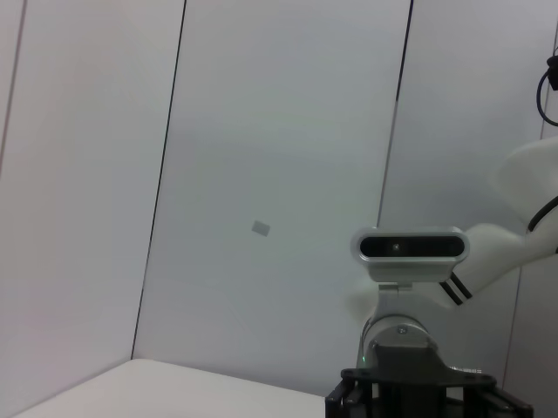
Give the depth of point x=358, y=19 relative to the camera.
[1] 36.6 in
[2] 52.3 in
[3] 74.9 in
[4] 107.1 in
1
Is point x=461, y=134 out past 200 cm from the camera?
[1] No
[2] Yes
1
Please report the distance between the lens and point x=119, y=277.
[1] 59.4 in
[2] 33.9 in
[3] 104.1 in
2
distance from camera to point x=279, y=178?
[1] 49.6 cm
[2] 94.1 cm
2
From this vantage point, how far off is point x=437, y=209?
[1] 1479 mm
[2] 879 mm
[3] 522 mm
1
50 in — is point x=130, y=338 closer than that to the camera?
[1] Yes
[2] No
1
